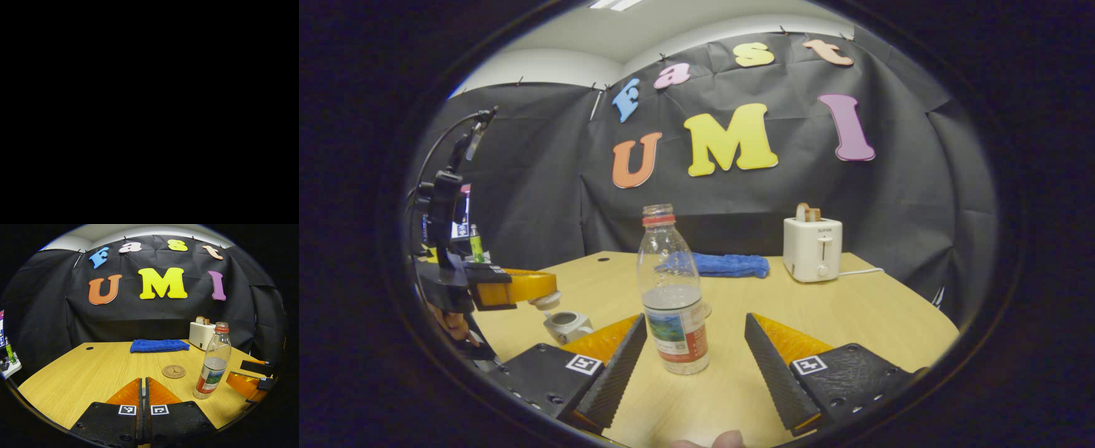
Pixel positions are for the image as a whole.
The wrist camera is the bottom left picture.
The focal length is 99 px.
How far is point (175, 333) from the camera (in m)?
0.692
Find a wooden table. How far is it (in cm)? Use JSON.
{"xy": [86, 370], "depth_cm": 34.4}
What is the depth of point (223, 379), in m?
0.245
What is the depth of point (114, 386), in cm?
26.8
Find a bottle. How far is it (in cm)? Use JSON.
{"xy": [212, 364], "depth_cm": 16.1}
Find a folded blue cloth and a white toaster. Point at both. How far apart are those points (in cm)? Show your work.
Folded blue cloth: pixel (160, 345), depth ≈ 55.3 cm
White toaster: pixel (200, 334), depth ≈ 51.3 cm
Gap across the image ≈ 24.7 cm
Depth gap = 55.3 - 51.3 = 4.0 cm
Straight-line distance = sqrt(gap across the image^2 + depth gap^2) = sqrt(24.7^2 + 4.0^2) = 25.0 cm
